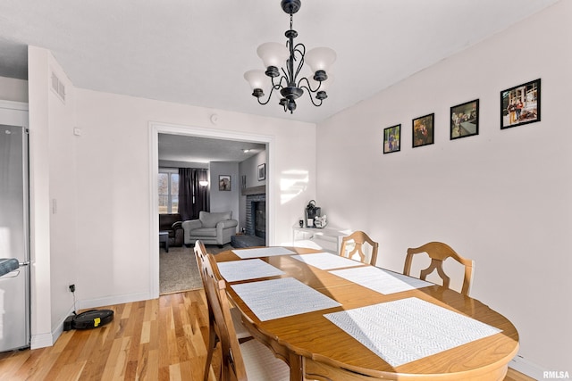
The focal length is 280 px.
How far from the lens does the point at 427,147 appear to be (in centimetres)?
258

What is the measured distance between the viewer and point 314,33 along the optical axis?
2045 millimetres

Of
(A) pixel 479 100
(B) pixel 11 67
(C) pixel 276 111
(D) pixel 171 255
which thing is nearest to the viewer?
(A) pixel 479 100

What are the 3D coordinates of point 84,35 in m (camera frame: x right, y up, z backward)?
(-1.49, 1.15, -2.07)

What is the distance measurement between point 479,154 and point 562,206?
2.03 ft

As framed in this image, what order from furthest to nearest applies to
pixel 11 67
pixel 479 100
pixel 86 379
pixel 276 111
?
pixel 276 111 → pixel 11 67 → pixel 479 100 → pixel 86 379

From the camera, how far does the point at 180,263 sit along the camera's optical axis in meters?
4.90

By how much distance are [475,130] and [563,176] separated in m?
0.65

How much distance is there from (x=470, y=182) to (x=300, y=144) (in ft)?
8.33

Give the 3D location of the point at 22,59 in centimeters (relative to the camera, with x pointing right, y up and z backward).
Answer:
(-228, 114, -241)

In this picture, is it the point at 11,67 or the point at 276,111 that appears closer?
the point at 11,67

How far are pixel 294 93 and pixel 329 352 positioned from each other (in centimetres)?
127

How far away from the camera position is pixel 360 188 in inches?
134

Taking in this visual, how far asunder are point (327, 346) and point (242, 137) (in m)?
3.36

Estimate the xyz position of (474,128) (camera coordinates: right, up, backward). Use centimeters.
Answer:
(147, 49, -218)

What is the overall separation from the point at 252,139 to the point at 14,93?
2.54m

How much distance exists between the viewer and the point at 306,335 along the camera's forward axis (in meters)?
0.90

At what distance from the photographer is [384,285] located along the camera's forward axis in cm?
142

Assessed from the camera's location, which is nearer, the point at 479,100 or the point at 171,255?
the point at 479,100

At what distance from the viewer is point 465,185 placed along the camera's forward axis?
2230 mm

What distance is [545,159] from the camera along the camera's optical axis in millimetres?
1762

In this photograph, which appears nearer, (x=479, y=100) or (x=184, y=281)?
(x=479, y=100)

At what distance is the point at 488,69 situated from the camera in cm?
209
